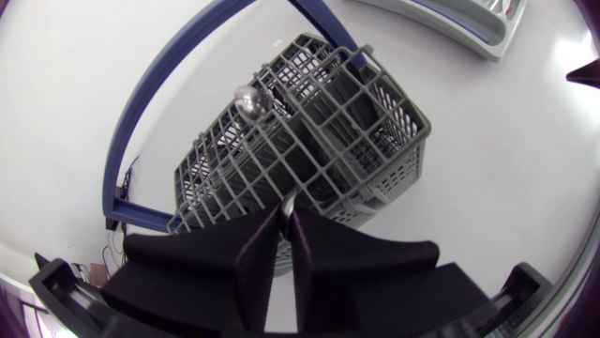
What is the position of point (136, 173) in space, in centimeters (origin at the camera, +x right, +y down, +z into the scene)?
(-62.5, 8.1, 69.1)

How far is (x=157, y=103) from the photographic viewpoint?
63.8 centimetres

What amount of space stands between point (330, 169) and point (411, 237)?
13.7 centimetres

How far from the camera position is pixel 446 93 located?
7.71 inches

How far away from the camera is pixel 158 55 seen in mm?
77

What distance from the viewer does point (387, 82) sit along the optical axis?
0.11m

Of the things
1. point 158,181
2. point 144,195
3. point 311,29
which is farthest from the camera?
point 144,195

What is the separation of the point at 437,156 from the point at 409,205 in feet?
0.20

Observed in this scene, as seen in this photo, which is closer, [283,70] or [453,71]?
[283,70]

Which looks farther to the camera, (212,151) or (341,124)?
(212,151)

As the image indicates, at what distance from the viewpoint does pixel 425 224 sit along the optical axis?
0.569ft

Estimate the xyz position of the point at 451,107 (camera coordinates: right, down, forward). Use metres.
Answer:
(0.183, -0.052, 0.189)

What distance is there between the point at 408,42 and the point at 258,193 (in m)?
0.28

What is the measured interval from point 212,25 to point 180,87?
0.69 meters

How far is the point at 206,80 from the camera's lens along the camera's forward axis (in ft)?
1.77

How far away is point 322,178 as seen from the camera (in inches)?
4.73

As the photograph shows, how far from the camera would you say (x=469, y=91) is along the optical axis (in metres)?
0.18

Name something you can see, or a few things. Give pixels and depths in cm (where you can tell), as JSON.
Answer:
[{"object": "grey cutlery basket", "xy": [319, 131], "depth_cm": 12.0}, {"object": "slim metal cutlery handle", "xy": [292, 195]}]
